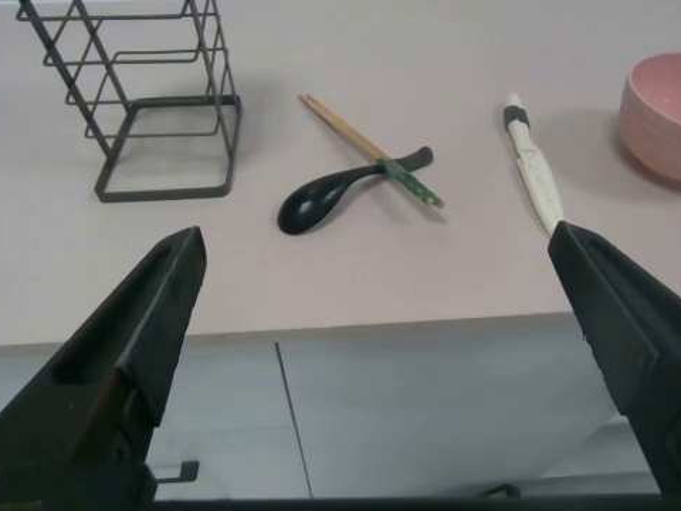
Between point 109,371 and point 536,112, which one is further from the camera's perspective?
point 536,112

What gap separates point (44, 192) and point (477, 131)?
0.422 meters

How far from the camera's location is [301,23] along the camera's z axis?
64.6 cm

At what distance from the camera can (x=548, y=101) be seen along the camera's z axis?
0.524 m

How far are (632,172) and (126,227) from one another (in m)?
0.470

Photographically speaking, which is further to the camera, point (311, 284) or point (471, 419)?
point (471, 419)

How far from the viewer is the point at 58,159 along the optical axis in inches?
17.52

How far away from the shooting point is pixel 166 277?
0.103m

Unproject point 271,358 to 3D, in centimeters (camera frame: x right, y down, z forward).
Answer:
(-5.8, 8.7, 39.0)

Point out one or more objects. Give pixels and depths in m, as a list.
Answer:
- spoon (312, 205): 0.372 m

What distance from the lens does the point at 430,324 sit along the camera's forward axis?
332 mm

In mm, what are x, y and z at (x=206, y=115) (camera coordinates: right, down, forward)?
(-141, -147, 487)

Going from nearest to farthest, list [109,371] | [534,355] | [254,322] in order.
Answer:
1. [109,371]
2. [254,322]
3. [534,355]

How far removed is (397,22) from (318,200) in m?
0.417

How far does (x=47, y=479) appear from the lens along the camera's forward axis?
0.062 metres

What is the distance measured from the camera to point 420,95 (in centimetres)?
52.5

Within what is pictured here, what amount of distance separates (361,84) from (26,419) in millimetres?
525

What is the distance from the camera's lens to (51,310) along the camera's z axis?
1.104 ft
